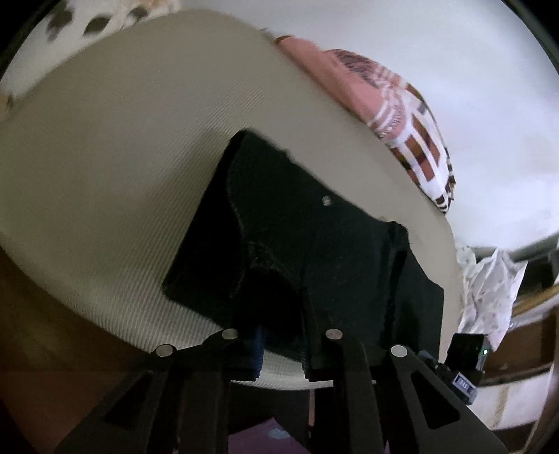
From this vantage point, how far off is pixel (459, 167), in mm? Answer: 585
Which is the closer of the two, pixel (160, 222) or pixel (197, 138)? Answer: pixel (160, 222)
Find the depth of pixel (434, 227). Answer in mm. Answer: 531
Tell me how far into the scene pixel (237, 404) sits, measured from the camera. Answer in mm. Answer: 142
